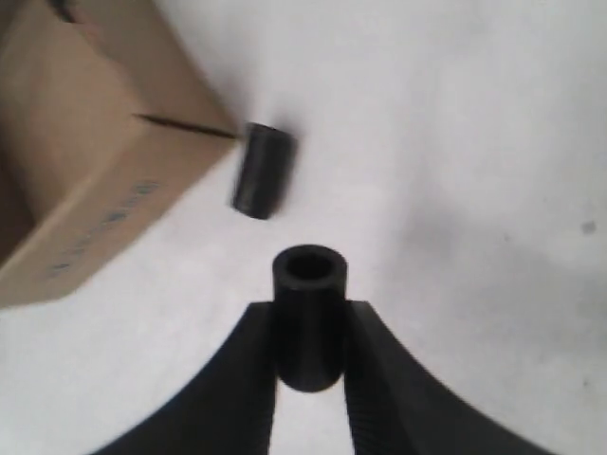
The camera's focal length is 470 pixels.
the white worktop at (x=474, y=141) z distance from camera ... 15.9 cm
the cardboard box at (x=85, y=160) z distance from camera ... 24.8 cm
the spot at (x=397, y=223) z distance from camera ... 17.5 cm
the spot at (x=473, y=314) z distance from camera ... 16.6 cm
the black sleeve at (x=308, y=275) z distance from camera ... 11.5 cm
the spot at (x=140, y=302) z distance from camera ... 24.1 cm
